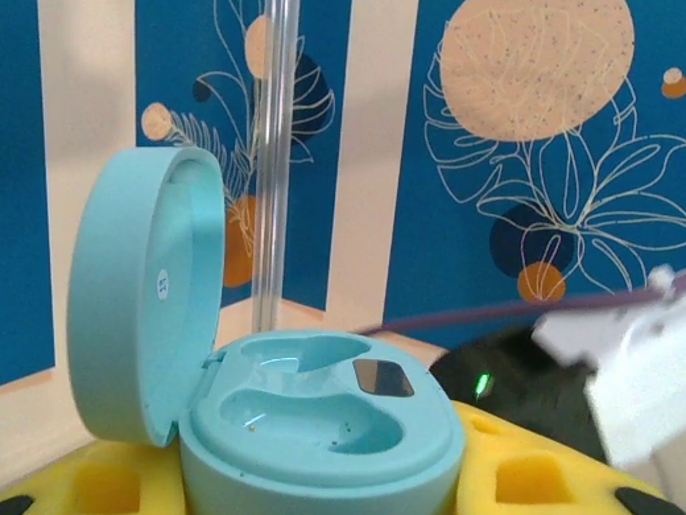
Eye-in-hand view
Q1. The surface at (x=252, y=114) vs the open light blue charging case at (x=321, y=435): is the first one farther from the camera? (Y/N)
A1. Y

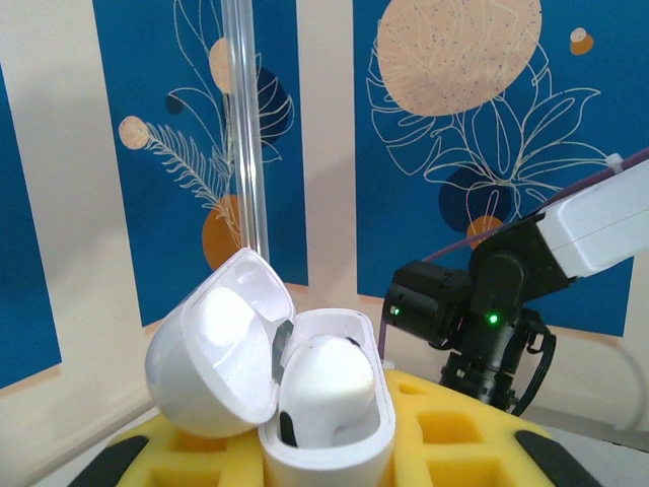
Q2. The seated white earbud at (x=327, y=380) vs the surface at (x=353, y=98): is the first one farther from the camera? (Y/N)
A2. N

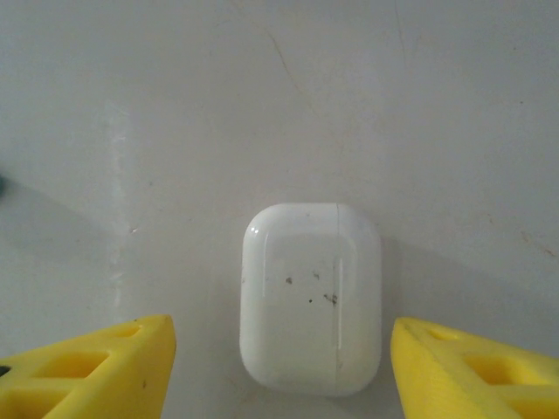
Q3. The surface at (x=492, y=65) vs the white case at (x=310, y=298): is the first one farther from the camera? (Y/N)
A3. Y

